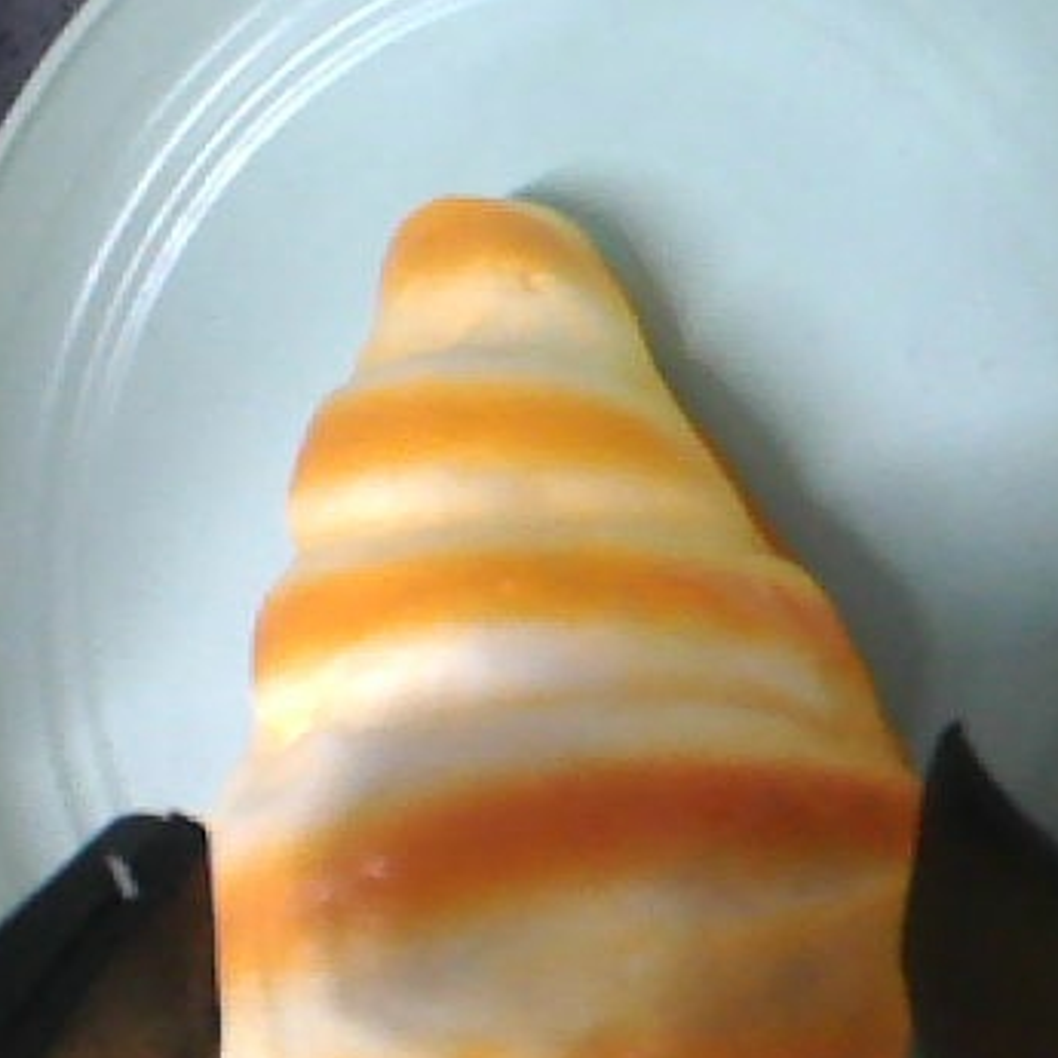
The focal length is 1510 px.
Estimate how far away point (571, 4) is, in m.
0.202
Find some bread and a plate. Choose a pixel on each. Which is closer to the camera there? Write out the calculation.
Bread: pixel (568, 820), depth: about 13.1 cm
Plate: pixel (887, 167), depth: about 17.9 cm
Depths: 13.1 < 17.9
Closer: bread
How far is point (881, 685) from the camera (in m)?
0.176
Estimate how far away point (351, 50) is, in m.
0.219
